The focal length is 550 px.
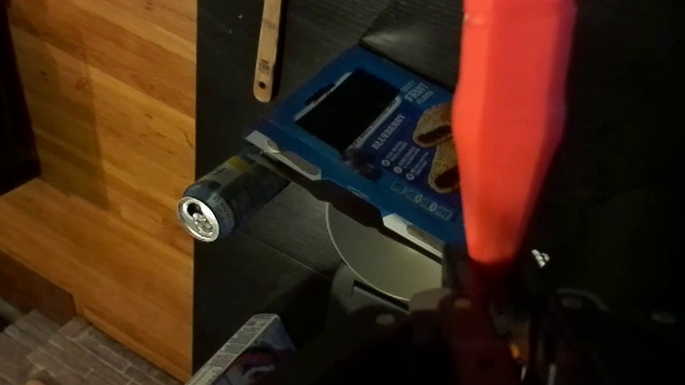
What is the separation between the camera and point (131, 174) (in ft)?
7.748

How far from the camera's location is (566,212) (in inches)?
20.17

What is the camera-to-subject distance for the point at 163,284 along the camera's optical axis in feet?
9.004

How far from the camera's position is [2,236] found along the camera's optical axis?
11.169ft

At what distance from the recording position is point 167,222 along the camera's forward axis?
7.958 feet

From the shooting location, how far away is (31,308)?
12.583ft

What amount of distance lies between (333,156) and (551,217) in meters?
0.236

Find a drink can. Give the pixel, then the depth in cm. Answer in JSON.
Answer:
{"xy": [229, 198], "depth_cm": 60.1}

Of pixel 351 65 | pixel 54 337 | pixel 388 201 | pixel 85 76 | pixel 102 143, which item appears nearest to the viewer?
pixel 388 201

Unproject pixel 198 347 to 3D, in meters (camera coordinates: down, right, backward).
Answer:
(0.286, -0.263, -1.031)

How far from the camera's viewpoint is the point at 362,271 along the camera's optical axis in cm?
61.7

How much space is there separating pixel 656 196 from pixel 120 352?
11.828ft

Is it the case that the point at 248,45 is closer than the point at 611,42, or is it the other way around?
the point at 611,42

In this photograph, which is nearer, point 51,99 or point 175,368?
point 51,99

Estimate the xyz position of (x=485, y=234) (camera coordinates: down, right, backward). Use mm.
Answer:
(11, 38, -142)

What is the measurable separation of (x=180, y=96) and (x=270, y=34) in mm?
1457

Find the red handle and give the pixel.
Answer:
(518,90)

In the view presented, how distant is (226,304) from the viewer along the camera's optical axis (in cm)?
91.3

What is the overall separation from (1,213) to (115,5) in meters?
1.903
